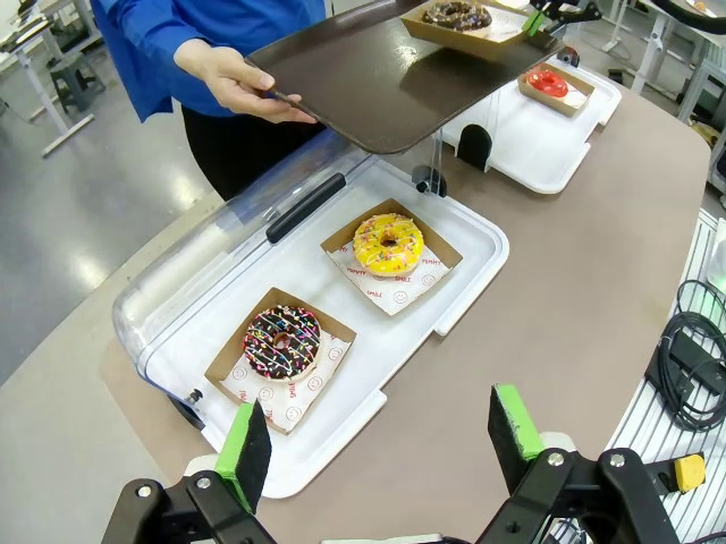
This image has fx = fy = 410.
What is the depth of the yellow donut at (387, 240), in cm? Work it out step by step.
Real span ≈ 9.1 cm
Opposite edges: (354, 244), (423, 244)
Span in pixels = 423 − 354 = 69 px
Depth = focal length × real span ÷ span in pixels = 410 × 9.1 ÷ 69 = 54.1 cm
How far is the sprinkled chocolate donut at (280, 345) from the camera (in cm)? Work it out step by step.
Real span ≈ 8.7 cm
Opposite edges: (278, 378), (284, 306)
Span in pixels = √((284 − 278)² + (378 − 306)²) = 72 px
Depth = focal length × real span ÷ span in pixels = 410 × 8.7 ÷ 72 = 49.5 cm
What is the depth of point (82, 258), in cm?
172.0
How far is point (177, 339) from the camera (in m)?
0.511
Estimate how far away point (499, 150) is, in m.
0.657
